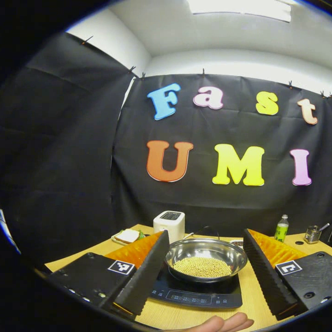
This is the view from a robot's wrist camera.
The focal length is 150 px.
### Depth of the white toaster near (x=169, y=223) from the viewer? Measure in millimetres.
approx. 608 mm

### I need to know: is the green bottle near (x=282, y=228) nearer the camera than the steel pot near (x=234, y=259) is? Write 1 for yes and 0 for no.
0

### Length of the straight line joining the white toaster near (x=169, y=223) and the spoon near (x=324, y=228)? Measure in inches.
approx. 32.6 in

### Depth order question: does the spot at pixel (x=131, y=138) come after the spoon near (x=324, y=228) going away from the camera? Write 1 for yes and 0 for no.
1

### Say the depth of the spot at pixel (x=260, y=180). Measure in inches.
approx. 31.2 in

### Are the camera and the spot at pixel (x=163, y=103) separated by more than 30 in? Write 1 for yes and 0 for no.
1

